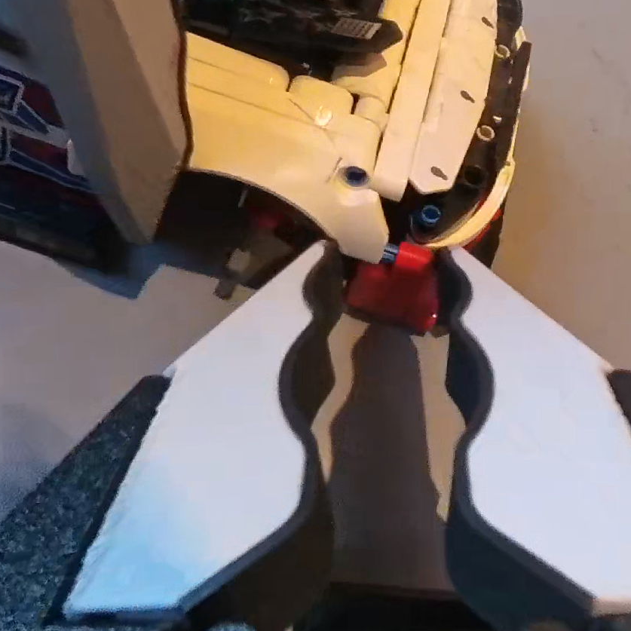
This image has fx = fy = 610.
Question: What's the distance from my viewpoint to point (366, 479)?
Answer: 15.2 centimetres

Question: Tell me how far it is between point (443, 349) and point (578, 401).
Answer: 8.5 centimetres

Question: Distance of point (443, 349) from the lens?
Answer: 17.1 centimetres

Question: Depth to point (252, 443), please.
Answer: 8.4 centimetres

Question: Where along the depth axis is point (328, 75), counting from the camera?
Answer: 14.7 centimetres

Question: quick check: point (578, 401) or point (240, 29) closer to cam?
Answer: Point (578, 401)

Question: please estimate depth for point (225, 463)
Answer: 8.1 centimetres

